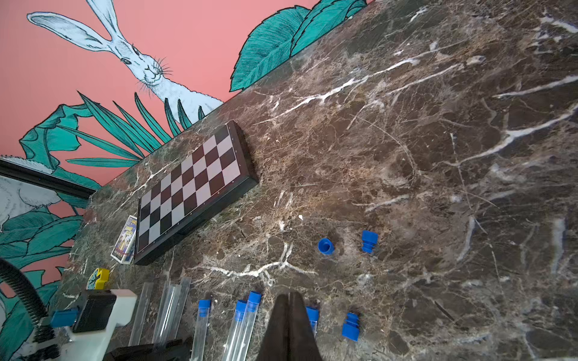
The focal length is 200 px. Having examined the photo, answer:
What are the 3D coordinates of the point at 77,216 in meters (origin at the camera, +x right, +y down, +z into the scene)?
(-0.702, 0.095, 0.678)

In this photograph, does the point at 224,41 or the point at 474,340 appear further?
the point at 224,41

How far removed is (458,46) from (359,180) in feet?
0.68

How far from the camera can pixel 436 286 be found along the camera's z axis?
7.34 inches

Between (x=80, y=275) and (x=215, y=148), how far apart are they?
1.661 ft

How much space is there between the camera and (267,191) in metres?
0.33

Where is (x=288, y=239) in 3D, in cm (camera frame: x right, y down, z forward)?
(0.4, 6.8, 27.5)

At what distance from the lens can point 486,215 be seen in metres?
0.19

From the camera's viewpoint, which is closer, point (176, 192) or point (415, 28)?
point (415, 28)

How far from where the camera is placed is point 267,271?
0.896ft

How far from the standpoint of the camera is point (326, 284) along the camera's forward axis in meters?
0.23

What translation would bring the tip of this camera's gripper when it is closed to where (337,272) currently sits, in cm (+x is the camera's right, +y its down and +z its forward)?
(5.8, 4.2, 13.6)

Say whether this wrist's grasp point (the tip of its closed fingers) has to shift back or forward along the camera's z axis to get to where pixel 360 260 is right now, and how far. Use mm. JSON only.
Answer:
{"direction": "forward", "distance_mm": 129}

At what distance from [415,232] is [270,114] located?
0.985ft

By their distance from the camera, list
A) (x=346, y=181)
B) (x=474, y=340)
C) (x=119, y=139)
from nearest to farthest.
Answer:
(x=474, y=340)
(x=346, y=181)
(x=119, y=139)

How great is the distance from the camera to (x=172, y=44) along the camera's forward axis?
41.4cm

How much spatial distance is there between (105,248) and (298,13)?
681 millimetres

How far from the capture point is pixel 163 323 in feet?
1.07

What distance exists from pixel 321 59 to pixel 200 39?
0.25 m

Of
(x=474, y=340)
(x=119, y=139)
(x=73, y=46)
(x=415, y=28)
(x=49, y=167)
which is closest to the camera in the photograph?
(x=474, y=340)

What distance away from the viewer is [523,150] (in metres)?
0.19

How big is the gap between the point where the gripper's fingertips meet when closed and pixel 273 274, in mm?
183

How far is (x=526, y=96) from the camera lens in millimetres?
208

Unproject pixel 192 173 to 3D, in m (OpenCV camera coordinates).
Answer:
(-0.182, -0.022, 0.392)

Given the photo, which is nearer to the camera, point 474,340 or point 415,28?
point 474,340

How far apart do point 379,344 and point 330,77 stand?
1.164ft

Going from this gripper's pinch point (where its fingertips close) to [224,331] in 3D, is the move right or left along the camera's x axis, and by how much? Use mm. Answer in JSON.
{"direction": "left", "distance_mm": 83}
